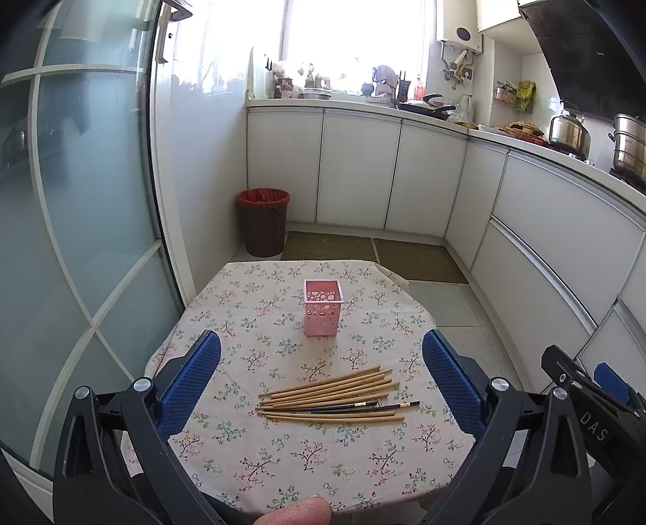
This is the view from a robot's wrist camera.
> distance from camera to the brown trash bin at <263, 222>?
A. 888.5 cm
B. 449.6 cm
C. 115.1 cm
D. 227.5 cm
C.
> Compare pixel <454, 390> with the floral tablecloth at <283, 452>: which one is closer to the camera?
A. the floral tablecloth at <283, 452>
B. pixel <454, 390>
B.
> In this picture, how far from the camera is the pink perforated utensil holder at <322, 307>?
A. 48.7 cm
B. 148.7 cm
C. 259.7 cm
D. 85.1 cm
A.
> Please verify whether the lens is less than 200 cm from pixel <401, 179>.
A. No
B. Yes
B.
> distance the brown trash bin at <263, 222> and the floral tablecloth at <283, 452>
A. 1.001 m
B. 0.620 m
A.
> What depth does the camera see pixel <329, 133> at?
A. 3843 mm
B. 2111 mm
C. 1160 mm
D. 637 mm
C.
